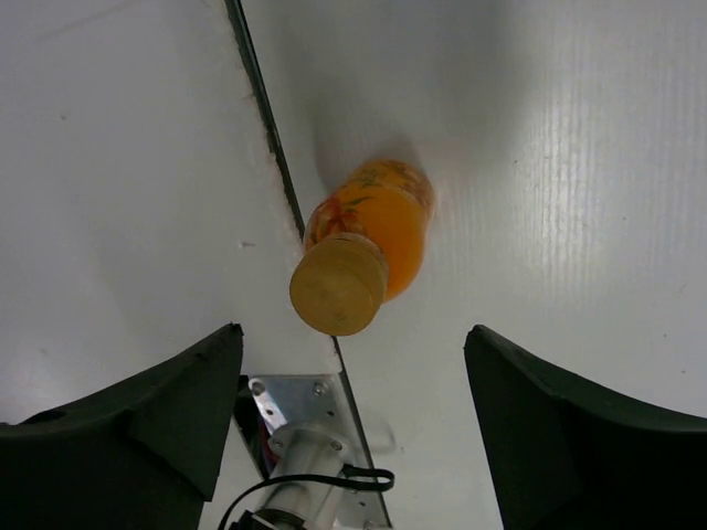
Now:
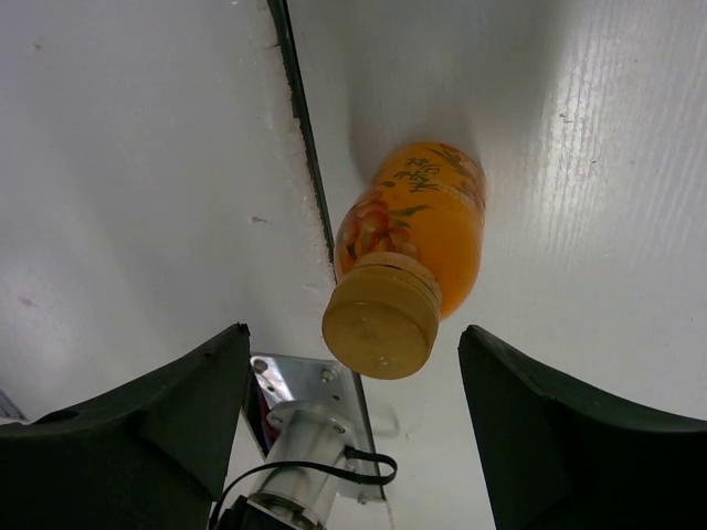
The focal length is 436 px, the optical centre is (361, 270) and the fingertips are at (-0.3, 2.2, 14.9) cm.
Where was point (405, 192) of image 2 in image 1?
[355, 189]
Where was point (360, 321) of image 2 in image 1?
[319, 283]
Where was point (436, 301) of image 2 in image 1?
[383, 270]
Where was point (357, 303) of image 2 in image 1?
[315, 267]
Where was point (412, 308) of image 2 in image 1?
[359, 268]
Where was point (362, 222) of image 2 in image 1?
[321, 214]
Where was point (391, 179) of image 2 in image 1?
[346, 184]
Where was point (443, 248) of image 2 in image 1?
[386, 228]
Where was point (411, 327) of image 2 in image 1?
[359, 284]
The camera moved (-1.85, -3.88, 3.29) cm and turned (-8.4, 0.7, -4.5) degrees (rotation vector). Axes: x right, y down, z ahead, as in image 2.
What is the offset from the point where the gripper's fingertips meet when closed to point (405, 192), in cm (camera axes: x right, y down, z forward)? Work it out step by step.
In image 1: (355, 189)
Lens distortion: small
Corrected for the turn = (355, 189) rotated by (8.4, -0.7, 4.5) degrees = (359, 120)
Disparity in y = 120 - 192 = -72 px
Pixels from centre = 120 - 270 = -150 px
Depth = (focal length · move down - pixels from centre · move ahead) / disparity = (436 · (-3.88) - (-150) · 3.29) / (-72) = (-1691.68 - (-493.5)) / (-72) = -1198.18 / (-72) = 16.6 cm
Right of the camera = (x - centre x) · depth / focal length = (405 - 361) · 16.6 / 436 = 1.7 cm
Down from the camera = (y - centre y) · depth / focal length = (192 - 270) · 16.6 / 436 = -3.0 cm
From the fingertips = (right, down, depth) - fingertips = (1.7, -3.0, 16.6) - (-0.3, 2.2, 14.9) = (2.0, -5.2, 1.7) cm
Between the fingers? no
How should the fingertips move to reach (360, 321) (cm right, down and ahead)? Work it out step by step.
In image 1: (319, 283)
Lens distortion: small
Corrected for the turn = (319, 283) rotated by (8.4, -0.7, 4.5) degrees = (315, 215)
Disparity in y = 215 - 321 = -106 px
Pixels from centre = 215 - 270 = -55 px
Depth = (focal length · move down - pixels from centre · move ahead) / disparity = (436 · (-3.88) - (-55) · 3.29) / (-106) = (-1691.68 - (-180.95)) / (-106) = -1510.73 / (-106) = 14.3 cm
Right of the camera = (x - centre x) · depth / focal length = (360 - 361) · 14.3 / 436 = 0.0 cm
Down from the camera = (y - centre y) · depth / focal length = (321 - 270) · 14.3 / 436 = 1.7 cm
From the fingertips = (right, down, depth) - fingertips = (0.0, 1.7, 14.3) - (-0.3, 2.2, 14.9) = (0.3, -0.5, -0.6) cm
Between the fingers? yes
